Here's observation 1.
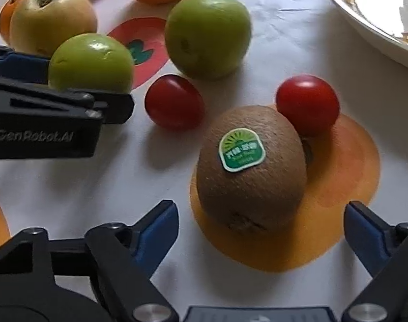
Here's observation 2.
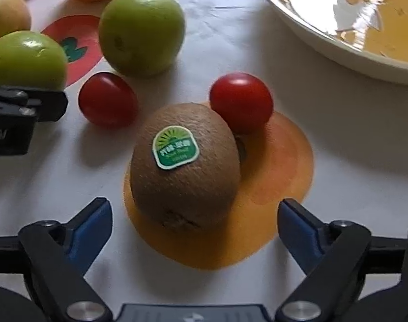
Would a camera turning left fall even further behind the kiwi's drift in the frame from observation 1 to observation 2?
no
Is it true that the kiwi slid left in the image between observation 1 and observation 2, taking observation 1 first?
yes
